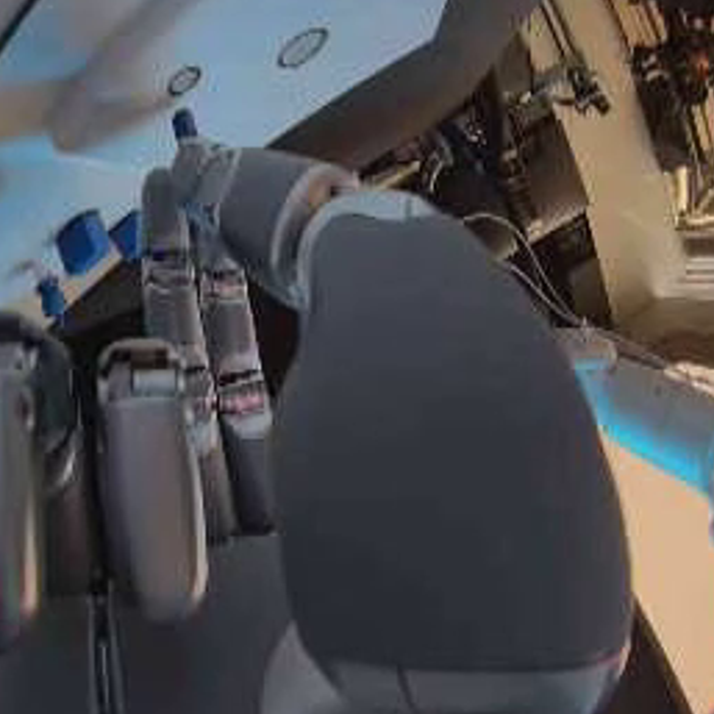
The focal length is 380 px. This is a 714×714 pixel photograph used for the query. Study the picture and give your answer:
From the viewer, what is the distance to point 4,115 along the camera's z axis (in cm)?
5.8

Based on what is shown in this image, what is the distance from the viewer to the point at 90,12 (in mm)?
55

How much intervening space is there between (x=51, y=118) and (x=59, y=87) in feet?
0.035

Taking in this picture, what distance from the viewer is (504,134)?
1.817 feet

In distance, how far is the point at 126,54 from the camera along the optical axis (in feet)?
0.239

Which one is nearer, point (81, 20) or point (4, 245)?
point (81, 20)

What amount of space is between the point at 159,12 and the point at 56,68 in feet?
0.096

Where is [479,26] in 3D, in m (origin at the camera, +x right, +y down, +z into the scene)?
(0.101, -0.197, 0.234)

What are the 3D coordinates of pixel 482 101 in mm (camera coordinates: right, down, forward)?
(217, -330, 546)

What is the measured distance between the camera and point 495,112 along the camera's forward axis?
0.541 meters

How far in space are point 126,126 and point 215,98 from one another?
38 millimetres

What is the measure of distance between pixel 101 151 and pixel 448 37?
0.233 metres

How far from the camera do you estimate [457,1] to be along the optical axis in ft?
0.556

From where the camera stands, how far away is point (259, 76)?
12.9cm

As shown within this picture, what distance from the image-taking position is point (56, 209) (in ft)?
0.372

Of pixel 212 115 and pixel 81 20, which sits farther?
pixel 212 115

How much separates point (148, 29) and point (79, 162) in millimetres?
55

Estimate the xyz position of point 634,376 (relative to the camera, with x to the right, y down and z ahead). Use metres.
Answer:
(0.364, 0.028, 0.422)

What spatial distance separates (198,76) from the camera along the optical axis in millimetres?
102

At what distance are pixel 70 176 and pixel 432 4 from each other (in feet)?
0.601

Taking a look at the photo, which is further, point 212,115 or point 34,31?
point 212,115
